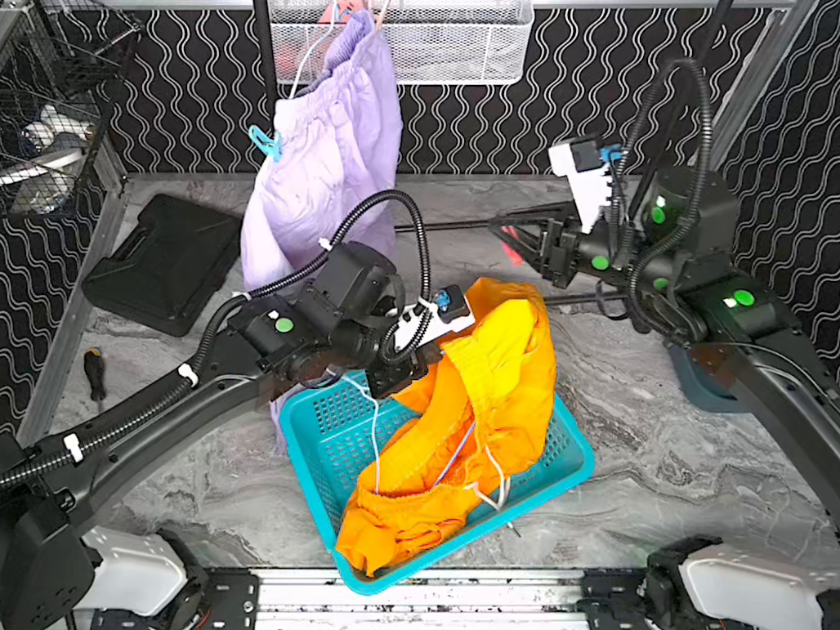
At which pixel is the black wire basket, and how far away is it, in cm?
(26, 138), 85.8 cm
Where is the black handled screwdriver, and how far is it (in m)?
(94, 363), 0.959 m
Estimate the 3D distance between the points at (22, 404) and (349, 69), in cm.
74.7
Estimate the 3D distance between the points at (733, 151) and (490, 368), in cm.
77.4
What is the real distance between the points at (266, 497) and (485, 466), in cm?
30.8
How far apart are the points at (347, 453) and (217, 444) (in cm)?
19.3
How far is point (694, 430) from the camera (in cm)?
91.0
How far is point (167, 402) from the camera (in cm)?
47.3
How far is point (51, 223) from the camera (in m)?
1.045
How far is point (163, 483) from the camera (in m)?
0.858
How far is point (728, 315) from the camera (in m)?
0.506
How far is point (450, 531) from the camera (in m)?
0.743
